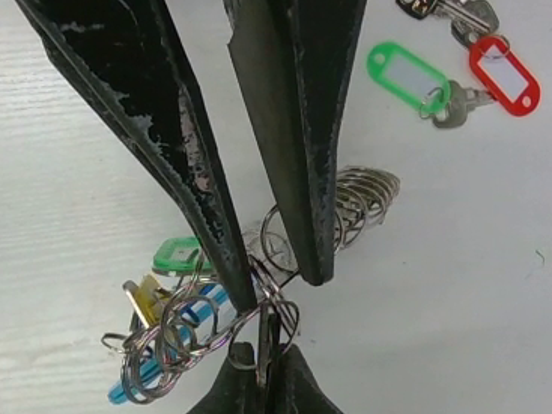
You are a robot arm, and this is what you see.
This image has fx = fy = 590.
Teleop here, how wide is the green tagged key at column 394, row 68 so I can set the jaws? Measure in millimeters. 24 millimeters
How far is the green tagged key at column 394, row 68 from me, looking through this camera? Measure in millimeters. 306 millimeters
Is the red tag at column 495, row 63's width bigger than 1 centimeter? Yes
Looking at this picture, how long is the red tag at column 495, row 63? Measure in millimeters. 48 millimeters
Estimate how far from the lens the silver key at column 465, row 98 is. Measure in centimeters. 31.2 centimeters
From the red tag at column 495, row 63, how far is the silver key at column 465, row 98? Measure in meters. 0.024 meters
